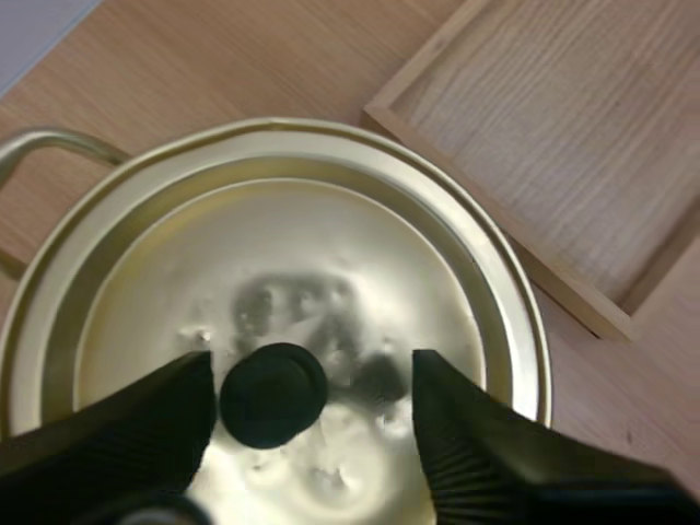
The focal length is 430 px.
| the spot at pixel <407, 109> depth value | 20.8cm. |
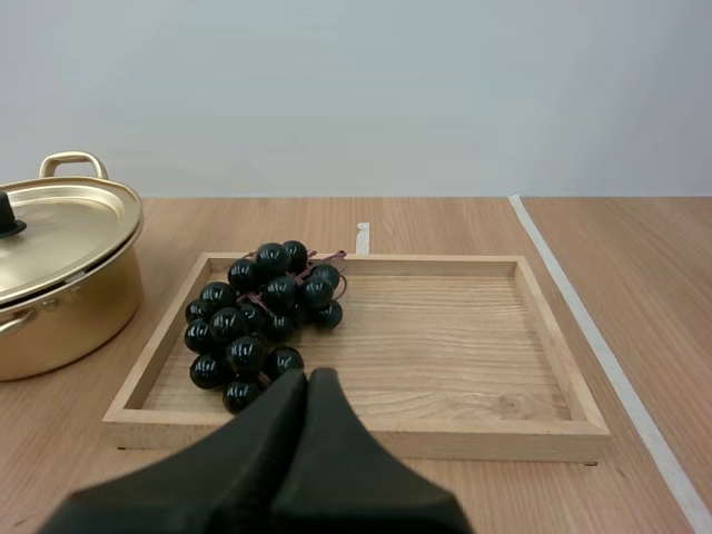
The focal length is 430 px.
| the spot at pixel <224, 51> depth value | 39.3cm. |
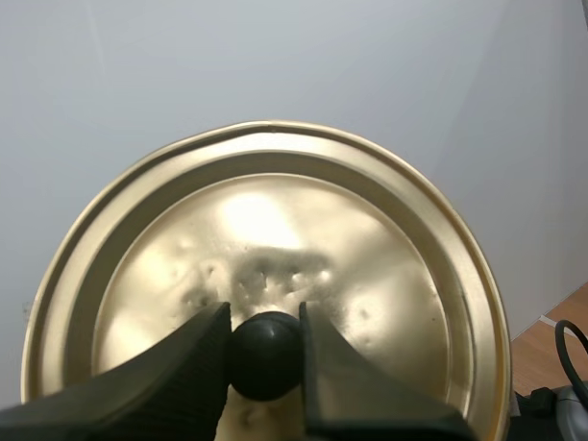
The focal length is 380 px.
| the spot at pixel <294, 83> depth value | 44.8cm. |
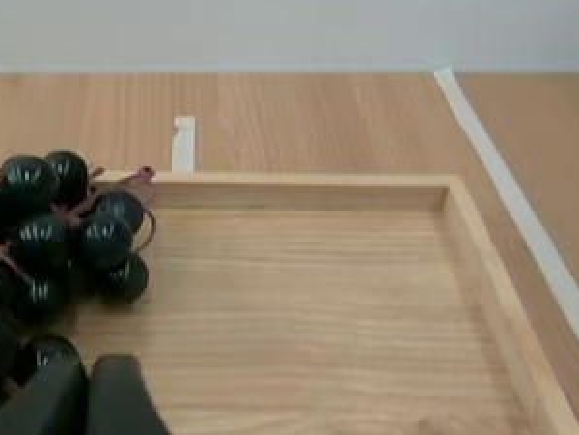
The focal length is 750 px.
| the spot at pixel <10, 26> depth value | 44.2cm. |
